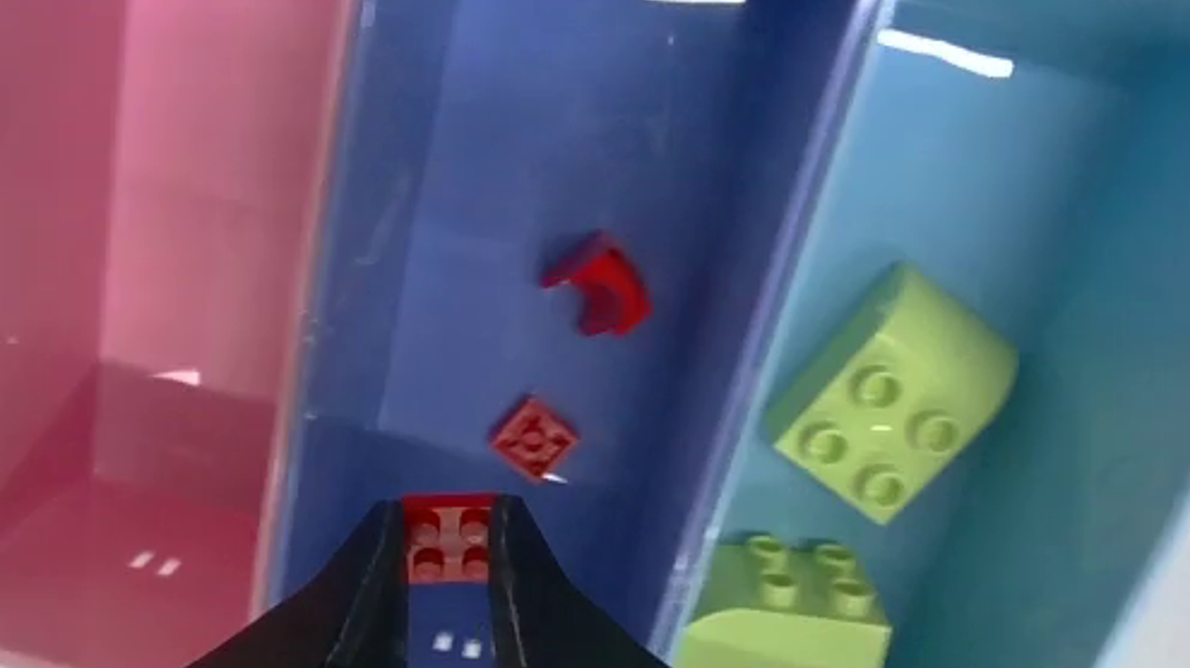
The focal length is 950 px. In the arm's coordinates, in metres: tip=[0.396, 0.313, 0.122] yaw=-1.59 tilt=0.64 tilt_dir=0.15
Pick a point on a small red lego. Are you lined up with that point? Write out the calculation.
Small red lego: pixel (532, 438)
Going straight down, the gripper lands at: (452, 521)
Offset right in the picture: about 0.005 m
Offset up in the picture: about -0.012 m, after correcting for the viewing angle (in raw pixels, the point is above the landing spot)
Picture right, in the arm's axes = (cos(yaw), sin(yaw)) = (cos(-1.59), sin(-1.59)) = (-0.019, -1.000)
Picture up, in the arm's axes = (-sin(yaw), cos(yaw)) = (1.000, -0.019)
Move = offset right * picture right + offset up * picture up = 0.005 * (-0.019, -1.000) + (-0.012) * (1.000, -0.019) = (-0.012, -0.005) m
New position = tip + move = (0.396, 0.313) + (-0.012, -0.005) = (0.384, 0.308) m
Length of the move = sqrt((-0.012)^2 + (-0.005)^2) = 0.013 m
Lined up (within 0.02 m)? 0.013 < 0.02, so yes
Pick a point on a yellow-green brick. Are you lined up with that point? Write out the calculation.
Yellow-green brick: pixel (917, 373)
Going straight down, the gripper lands at: (452, 521)
Offset right in the picture: about 0.088 m
Offset up in the picture: about 0.010 m
Picture right, in the arm's axes = (cos(yaw), sin(yaw)) = (cos(-1.59), sin(-1.59)) = (-0.019, -1.000)
Picture up, in the arm's axes = (-sin(yaw), cos(yaw)) = (1.000, -0.019)
Move = offset right * picture right + offset up * picture up = 0.088 * (-0.019, -1.000) + 0.010 * (1.000, -0.019) = (0.008, -0.088) m
New position = tip + move = (0.396, 0.313) + (0.008, -0.088) = (0.404, 0.225) m
Length of the move = sqrt(0.008^2 + (-0.088)^2) = 0.088 m
Lined up (within 0.02 m)? 0.088 >= 0.02, so no
